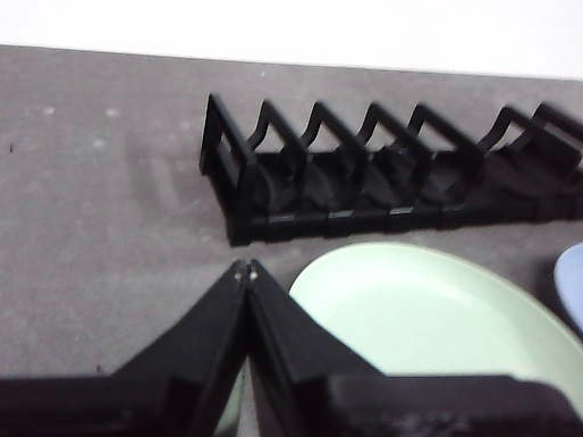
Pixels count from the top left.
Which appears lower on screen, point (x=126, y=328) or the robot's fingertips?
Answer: point (x=126, y=328)
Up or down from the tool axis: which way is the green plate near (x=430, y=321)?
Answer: down
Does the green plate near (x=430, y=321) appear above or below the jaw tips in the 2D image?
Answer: below
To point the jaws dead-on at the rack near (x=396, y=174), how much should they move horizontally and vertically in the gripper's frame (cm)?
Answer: right by 14.5, down by 10.2
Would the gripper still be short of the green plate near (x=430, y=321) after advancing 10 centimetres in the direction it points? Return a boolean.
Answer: true
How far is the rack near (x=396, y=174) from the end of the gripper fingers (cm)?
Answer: 39.0
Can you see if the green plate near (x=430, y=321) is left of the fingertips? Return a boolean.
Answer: false
